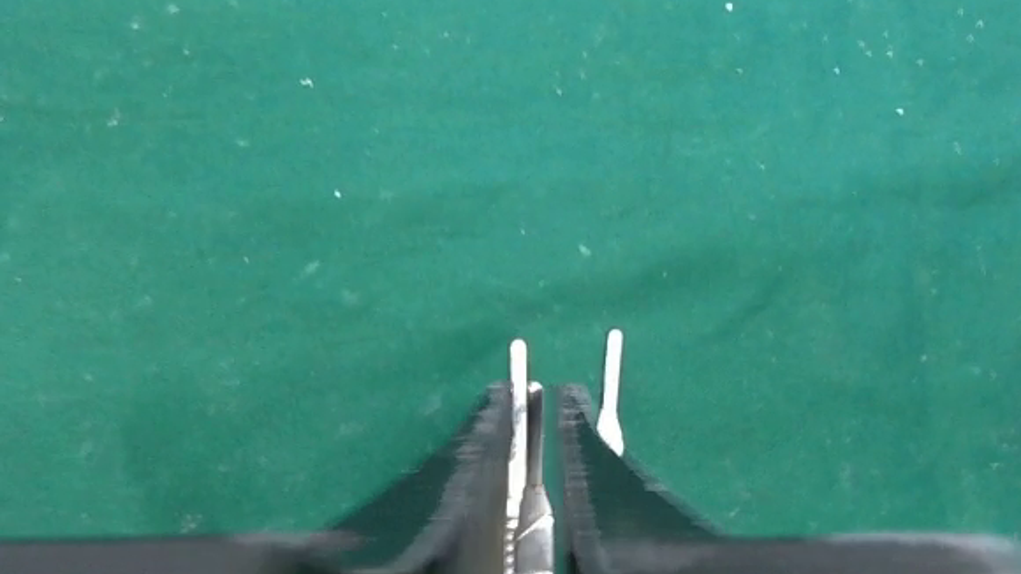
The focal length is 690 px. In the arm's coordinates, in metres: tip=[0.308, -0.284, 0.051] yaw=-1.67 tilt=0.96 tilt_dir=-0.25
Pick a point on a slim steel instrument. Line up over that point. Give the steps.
Slim steel instrument: pixel (530, 564)
Spot straight below the gripper: (516, 392)
Error right in the image ≈ 0.003 m
Error up in the image ≈ -0.042 m
Image right, in the arm's axes = (cos(yaw), sin(yaw)) = (cos(-1.67), sin(-1.67)) = (-0.099, -0.995)
Image up, in the arm's axes = (-sin(yaw), cos(yaw)) = (0.995, -0.099)
Move = error right * image right + error up * image up = 0.003 * (-0.099, -0.995) + (-0.042) * (0.995, -0.099) = (-0.042, 0.001) m
New position = tip + move = (0.308, -0.284) + (-0.042, 0.001) = (0.266, -0.283) m
Length of the move = sqrt((-0.042)^2 + 0.001^2) = 0.042 m
Lined up before moving (within 0.02 m)? 0.042 >= 0.02, so no
